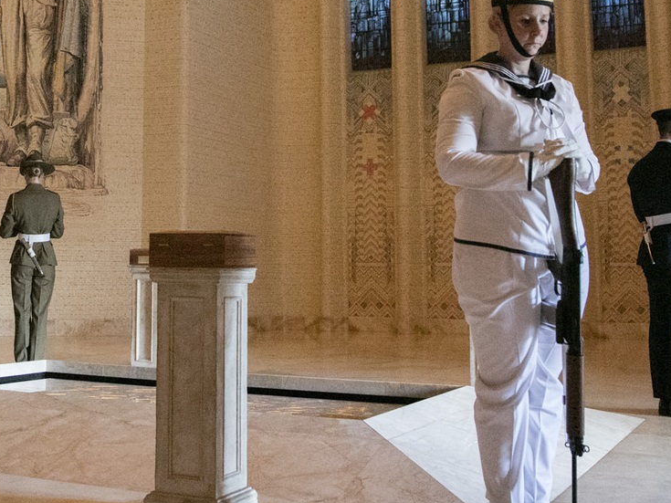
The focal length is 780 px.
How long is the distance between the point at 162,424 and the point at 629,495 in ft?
6.14

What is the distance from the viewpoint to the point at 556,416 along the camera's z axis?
259 cm

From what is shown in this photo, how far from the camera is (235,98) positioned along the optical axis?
12161 mm

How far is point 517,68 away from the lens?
2.64 m

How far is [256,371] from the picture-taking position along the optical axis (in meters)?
7.02

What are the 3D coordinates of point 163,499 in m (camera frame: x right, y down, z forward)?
(-0.63, 0.91, 2.90)

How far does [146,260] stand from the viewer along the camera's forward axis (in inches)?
300

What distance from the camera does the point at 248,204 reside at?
1241cm

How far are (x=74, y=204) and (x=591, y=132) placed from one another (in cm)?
758

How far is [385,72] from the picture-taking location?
12.5m

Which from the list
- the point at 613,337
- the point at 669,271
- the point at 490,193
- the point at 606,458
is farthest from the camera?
the point at 613,337

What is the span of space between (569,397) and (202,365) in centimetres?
133

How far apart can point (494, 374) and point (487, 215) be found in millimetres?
507

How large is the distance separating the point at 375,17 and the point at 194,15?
2997 millimetres

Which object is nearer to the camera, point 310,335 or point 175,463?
point 175,463

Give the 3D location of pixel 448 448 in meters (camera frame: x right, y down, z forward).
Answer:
(0.53, 0.91, 3.61)

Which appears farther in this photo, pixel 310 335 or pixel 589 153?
pixel 310 335

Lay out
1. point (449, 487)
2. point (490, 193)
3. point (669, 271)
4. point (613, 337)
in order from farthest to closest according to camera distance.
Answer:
point (613, 337) → point (669, 271) → point (449, 487) → point (490, 193)

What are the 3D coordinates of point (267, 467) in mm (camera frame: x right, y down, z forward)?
(-286, 921, 3352)

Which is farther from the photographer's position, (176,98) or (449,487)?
(176,98)

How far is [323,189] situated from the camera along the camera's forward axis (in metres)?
12.5

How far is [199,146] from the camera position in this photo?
11567 millimetres

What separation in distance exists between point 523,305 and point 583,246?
29 centimetres
